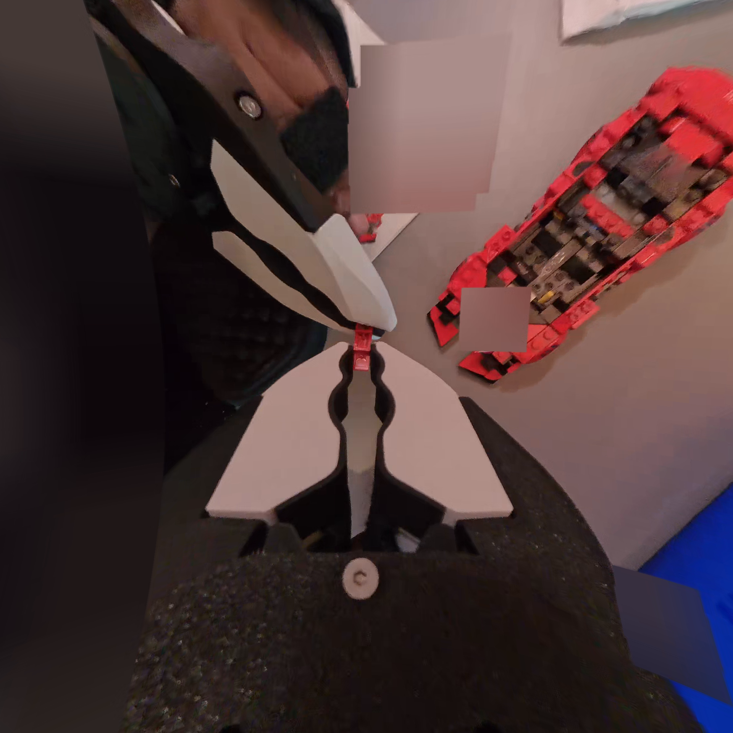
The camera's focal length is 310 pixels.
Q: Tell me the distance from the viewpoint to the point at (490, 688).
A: 3.9 centimetres
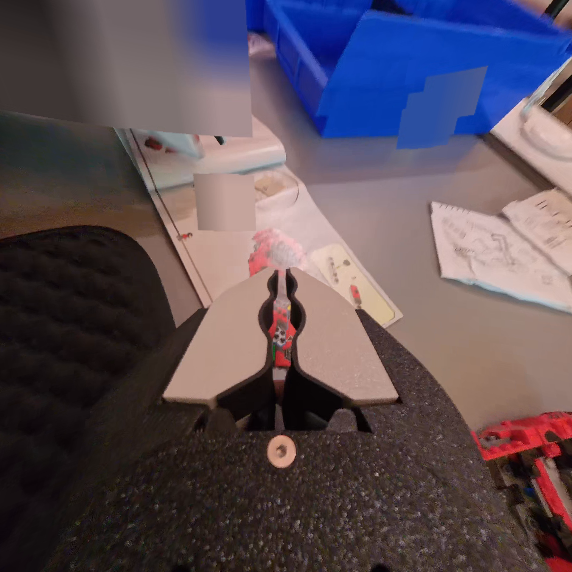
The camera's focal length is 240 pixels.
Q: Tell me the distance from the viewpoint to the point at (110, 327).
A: 13.0 centimetres
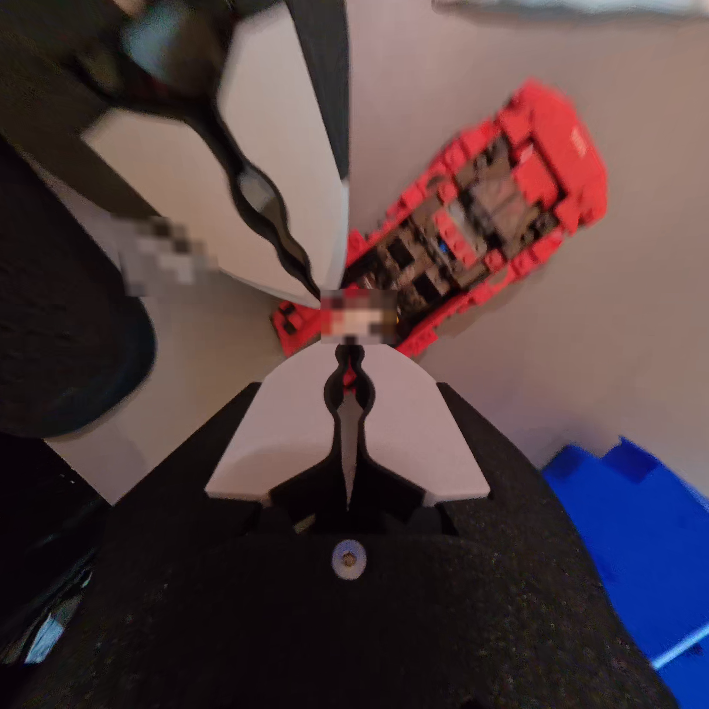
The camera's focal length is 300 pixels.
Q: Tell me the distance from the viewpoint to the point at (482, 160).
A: 12.9 centimetres
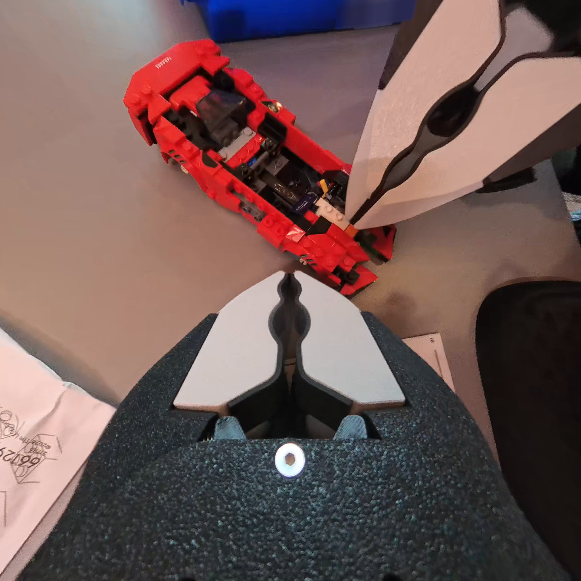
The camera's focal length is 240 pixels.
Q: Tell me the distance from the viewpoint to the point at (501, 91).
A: 9.0 centimetres
